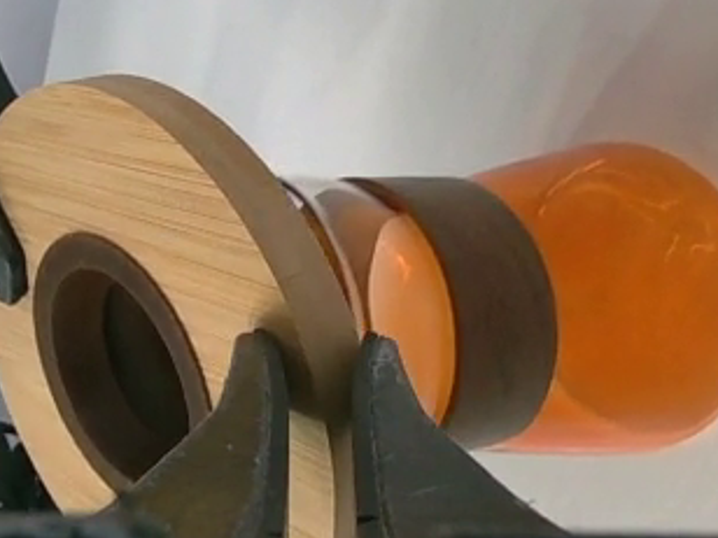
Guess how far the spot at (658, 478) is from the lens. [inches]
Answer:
Somewhere near 10.6 inches.
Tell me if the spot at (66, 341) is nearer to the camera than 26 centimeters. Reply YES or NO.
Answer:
YES
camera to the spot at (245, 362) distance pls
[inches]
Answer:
About 4.9 inches.
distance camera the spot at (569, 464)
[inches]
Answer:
Somewhere near 11.7 inches.
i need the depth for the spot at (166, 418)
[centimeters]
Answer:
The spot at (166, 418) sits about 20.0 centimeters away.
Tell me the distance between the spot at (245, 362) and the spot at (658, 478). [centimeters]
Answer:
My estimate is 18.4 centimeters.
